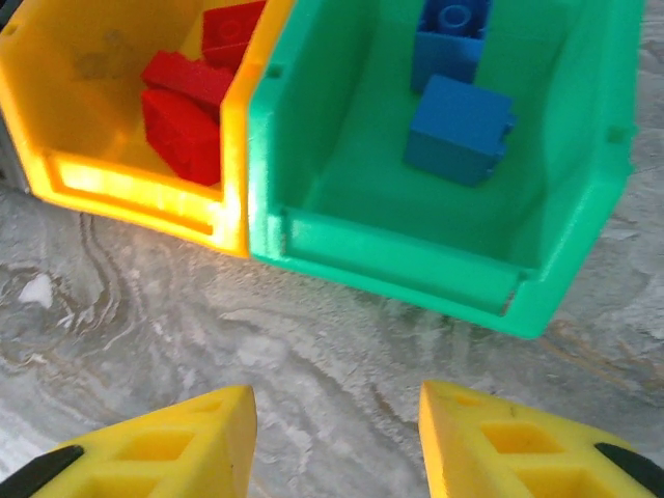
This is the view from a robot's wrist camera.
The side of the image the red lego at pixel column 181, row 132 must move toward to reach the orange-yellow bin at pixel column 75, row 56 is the left.
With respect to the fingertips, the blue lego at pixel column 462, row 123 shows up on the right side of the frame.
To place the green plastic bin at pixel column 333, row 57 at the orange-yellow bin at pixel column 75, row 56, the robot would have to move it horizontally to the left in the image.
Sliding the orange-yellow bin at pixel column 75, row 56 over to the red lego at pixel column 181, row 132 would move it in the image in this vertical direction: down.
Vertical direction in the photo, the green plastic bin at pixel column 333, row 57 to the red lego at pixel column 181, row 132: down.
